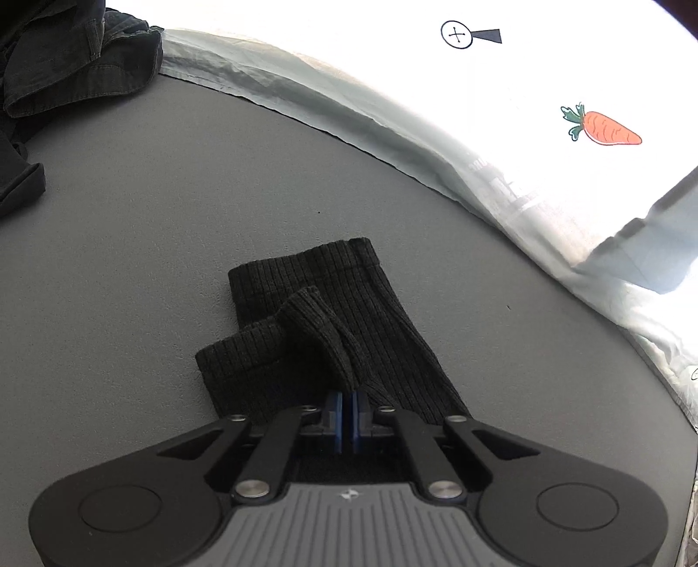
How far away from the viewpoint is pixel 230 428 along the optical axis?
87 mm

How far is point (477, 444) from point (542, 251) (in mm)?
265

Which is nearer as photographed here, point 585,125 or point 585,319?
point 585,125

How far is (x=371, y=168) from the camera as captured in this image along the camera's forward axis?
10.43 inches

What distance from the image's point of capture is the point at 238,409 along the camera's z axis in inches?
5.94

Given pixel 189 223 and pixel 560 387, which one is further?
pixel 560 387

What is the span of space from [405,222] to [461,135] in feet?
0.348

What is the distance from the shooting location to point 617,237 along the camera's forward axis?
0.714 feet

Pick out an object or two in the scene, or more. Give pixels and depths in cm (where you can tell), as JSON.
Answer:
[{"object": "white printed sheet", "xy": [545, 87], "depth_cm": 16.9}, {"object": "carrot drawing", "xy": [604, 129]}, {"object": "grey table", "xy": [175, 227], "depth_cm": 19.7}]

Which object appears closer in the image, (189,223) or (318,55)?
(189,223)

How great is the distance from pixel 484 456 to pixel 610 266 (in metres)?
0.298

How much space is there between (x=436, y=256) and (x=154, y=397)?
0.219 metres

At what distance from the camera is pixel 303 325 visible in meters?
0.151

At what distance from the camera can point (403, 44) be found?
20.1cm

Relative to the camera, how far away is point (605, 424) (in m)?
0.233

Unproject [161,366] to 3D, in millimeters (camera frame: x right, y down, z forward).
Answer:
(-106, 27, 163)

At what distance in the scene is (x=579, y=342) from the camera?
258mm

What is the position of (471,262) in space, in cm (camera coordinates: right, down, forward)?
(10.2, -4.6, 25.2)
